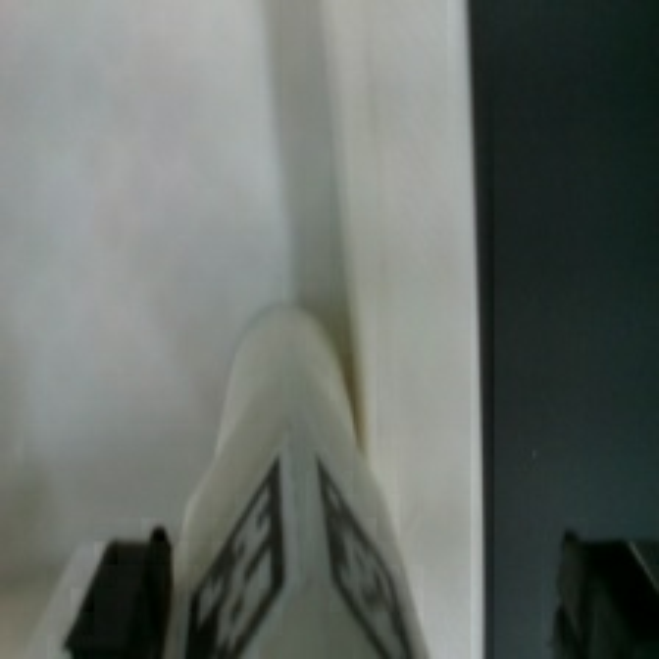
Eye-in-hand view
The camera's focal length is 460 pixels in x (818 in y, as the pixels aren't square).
Question: How far is the surface at x=116, y=169 from where the picture was taken?
Answer: 11.6 centimeters

Question: The surface at x=622, y=510 further away than the surface at x=4, y=448? Yes or no?
Answer: yes

Question: Camera-to-surface at x=442, y=348 range?
Answer: 10.5 centimeters

Question: Depth-wise, the surface at x=613, y=248 or the surface at x=195, y=54: which comes first?
Answer: the surface at x=195, y=54

Question: How far back from the lens is the surface at x=569, y=36?
Answer: 12.5 centimeters

